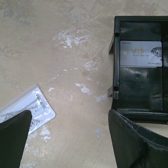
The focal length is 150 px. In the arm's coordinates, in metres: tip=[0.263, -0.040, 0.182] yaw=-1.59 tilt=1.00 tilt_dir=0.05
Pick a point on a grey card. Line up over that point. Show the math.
Grey card: at (141, 53)
Spot straight below the gripper: (80, 113)
Gap right in the image ≈ 0.127 m
Gap up in the image ≈ 0.121 m
Image right, in the arm's axes = (cos(yaw), sin(yaw)) = (cos(-1.59), sin(-1.59)) = (-0.019, -1.000)
Image up, in the arm's axes = (-sin(yaw), cos(yaw)) = (1.000, -0.019)
Move = gap right × image right + gap up × image up = 0.127 × (-0.019, -1.000) + 0.121 × (1.000, -0.019) = (0.119, -0.129) m
Target = tip + move = (0.263, -0.040) + (0.119, -0.129) = (0.382, -0.169) m
Distance to move = √(0.119² + (-0.129)²) = 0.176 m
Lined up to begin with (within 0.02 m)? 0.176 ≥ 0.02, so no
